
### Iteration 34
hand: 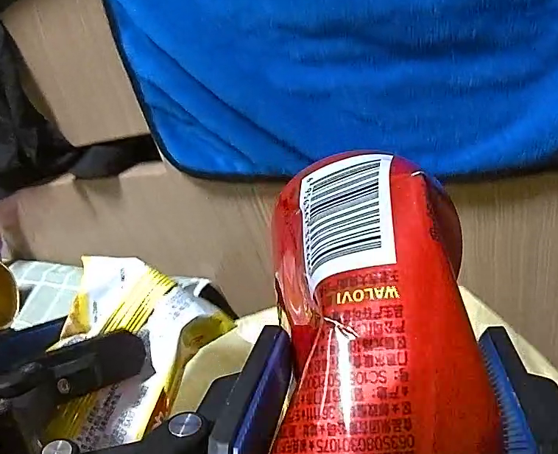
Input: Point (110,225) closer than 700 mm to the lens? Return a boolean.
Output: True
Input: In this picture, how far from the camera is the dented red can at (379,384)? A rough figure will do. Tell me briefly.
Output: Close to 76 mm.

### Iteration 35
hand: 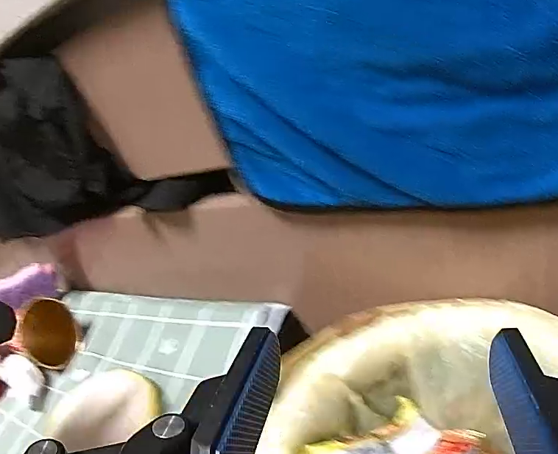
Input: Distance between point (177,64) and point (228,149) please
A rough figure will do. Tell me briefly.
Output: It comes to 67 mm.
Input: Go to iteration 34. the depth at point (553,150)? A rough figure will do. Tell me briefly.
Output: It's 187 mm away.
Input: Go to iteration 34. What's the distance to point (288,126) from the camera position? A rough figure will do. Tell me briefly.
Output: The camera is 238 mm from point (288,126).
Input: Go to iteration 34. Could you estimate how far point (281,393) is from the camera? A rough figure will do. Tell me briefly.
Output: Its depth is about 99 mm.
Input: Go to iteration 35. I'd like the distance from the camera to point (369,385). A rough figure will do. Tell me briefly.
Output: Roughly 288 mm from the viewpoint.
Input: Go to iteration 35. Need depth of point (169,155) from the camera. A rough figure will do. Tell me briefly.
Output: 330 mm from the camera.
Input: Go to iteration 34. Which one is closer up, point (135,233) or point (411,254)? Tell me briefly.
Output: Point (411,254) sits closer.
